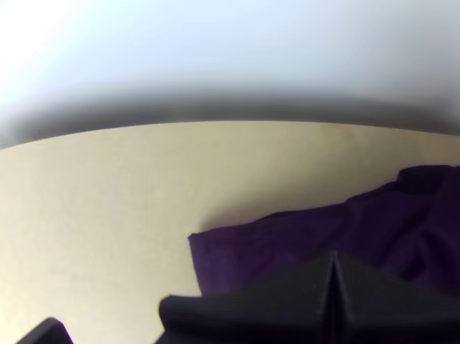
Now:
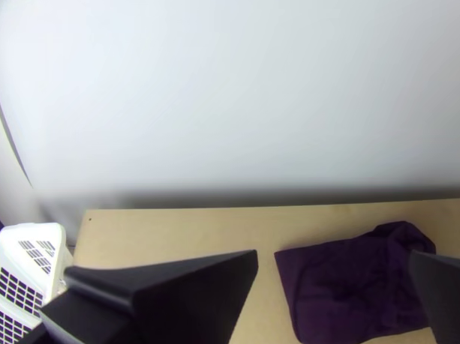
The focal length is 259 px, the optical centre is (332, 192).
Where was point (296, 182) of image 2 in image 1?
[259, 78]
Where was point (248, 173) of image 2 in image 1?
[173, 60]
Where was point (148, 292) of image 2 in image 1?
on the gripper
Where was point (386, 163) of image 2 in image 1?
[412, 68]
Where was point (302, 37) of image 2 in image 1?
out of view
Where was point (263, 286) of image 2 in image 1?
hidden
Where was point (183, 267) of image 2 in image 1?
on the gripper
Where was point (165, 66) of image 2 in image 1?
out of view
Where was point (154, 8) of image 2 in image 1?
out of view
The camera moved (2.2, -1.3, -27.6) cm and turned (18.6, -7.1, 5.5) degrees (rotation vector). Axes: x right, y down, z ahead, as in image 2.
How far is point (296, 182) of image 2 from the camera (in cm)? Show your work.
In image 1: (259, 78)
Lens distortion: too large to triangulate
Depth ≈ 65.3 cm
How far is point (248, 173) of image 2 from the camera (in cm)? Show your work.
In image 1: (173, 60)
Lens distortion: too large to triangulate
Depth ≈ 58.6 cm
